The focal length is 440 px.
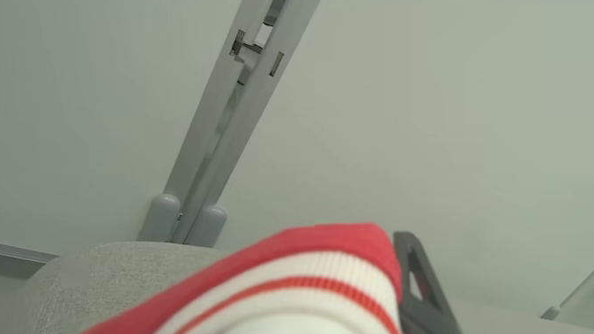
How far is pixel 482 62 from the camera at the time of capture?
676mm

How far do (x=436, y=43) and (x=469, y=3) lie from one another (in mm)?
69

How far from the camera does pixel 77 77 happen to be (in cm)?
61.8

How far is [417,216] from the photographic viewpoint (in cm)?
80.0

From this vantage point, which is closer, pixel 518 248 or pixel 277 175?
pixel 277 175

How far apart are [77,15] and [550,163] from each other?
78.9 cm

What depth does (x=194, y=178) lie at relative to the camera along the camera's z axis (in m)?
0.707

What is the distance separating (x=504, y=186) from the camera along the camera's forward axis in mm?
797

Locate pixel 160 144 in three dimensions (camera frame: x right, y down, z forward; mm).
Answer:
(-192, -29, 673)

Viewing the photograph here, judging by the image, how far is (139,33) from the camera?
60.7 centimetres

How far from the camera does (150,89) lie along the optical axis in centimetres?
63.7

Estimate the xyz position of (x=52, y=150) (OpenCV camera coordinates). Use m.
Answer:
(-0.327, -0.019, 0.652)

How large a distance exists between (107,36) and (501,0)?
1.755 feet

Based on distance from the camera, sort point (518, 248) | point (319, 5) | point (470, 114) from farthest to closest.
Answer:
1. point (518, 248)
2. point (470, 114)
3. point (319, 5)

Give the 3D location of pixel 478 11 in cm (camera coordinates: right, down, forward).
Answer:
(26.5, -23.0, 64.0)

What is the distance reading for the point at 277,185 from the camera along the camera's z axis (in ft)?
2.396

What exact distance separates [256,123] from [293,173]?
0.329 feet

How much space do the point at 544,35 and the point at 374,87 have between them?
0.284 meters

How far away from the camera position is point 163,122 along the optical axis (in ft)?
2.164

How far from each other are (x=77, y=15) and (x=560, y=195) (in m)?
0.869

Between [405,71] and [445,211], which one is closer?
[405,71]

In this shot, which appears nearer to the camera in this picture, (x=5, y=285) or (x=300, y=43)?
(x=300, y=43)

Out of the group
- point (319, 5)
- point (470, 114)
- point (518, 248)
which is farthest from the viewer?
point (518, 248)
